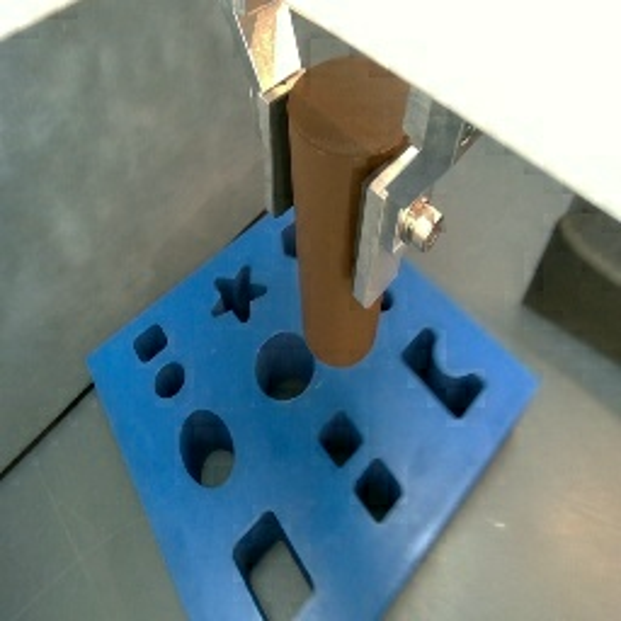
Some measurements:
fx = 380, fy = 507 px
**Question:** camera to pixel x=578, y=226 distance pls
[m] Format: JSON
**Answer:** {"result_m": 0.353}

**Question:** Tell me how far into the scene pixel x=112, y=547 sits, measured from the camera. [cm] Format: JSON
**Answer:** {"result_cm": 26.5}

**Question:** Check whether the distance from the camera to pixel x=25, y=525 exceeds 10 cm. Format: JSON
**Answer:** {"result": true}

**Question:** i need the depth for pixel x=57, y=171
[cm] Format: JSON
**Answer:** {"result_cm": 31.8}

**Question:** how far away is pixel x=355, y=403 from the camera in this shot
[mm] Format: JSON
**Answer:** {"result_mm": 250}

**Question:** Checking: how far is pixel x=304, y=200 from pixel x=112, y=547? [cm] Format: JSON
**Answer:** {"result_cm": 24.2}

